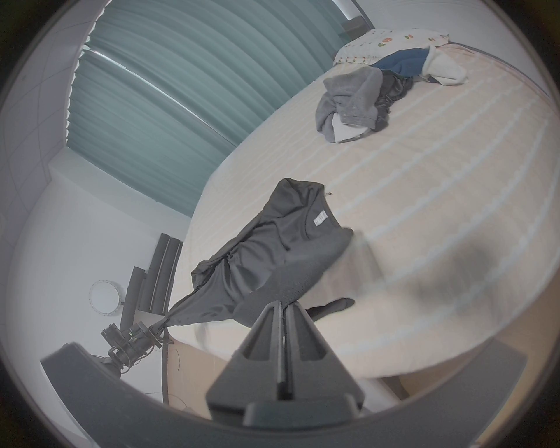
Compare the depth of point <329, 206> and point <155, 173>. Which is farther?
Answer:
point <155, 173>
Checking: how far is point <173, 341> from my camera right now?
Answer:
61.0 inches
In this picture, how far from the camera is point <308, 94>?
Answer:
29.2 inches
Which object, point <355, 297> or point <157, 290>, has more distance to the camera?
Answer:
point <157, 290>
